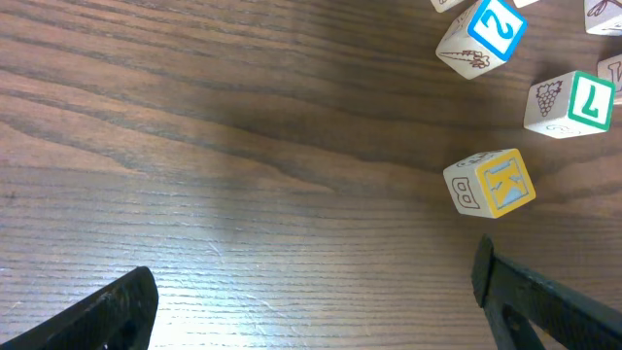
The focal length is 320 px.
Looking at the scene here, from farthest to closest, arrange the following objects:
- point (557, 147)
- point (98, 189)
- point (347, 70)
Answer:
point (557, 147), point (347, 70), point (98, 189)

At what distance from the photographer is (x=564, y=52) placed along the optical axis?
8.53 inches

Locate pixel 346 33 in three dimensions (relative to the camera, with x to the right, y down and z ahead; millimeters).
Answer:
(23, -84, 189)

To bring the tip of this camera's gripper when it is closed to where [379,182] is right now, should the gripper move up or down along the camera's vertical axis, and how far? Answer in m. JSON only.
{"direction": "up", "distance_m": 0.030}

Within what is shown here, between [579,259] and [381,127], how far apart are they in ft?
0.55

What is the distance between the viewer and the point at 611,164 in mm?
220

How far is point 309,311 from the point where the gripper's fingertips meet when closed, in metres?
0.10

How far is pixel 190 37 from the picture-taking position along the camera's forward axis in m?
0.17

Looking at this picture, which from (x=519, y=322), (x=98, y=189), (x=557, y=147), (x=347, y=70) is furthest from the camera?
(x=557, y=147)

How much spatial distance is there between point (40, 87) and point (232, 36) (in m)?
0.10

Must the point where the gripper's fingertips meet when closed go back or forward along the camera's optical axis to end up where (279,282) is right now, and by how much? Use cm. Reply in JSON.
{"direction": "forward", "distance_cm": 8.2}

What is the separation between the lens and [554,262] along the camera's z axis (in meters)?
0.21

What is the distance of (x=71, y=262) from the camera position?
0.519ft

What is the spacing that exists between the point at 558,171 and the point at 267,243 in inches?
7.89

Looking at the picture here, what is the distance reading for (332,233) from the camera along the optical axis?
183 mm

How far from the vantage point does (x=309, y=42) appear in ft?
0.60

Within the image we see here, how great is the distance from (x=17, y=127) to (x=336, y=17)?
0.18 m

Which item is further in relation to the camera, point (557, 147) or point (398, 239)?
point (557, 147)

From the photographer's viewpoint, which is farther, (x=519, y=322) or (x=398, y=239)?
(x=398, y=239)

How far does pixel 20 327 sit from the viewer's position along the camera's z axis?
6.03 inches

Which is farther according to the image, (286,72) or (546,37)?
(546,37)

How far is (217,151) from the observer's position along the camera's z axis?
6.80 inches

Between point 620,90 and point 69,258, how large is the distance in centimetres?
34.9

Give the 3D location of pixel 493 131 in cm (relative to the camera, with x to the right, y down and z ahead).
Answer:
(12.1, -2.7, 20.4)

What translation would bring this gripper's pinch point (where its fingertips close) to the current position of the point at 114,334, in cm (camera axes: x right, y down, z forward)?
(-4.7, 0.4, -1.9)

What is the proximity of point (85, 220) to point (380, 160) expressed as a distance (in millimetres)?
163

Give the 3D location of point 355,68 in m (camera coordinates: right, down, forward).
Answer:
(0.028, -0.063, 0.189)
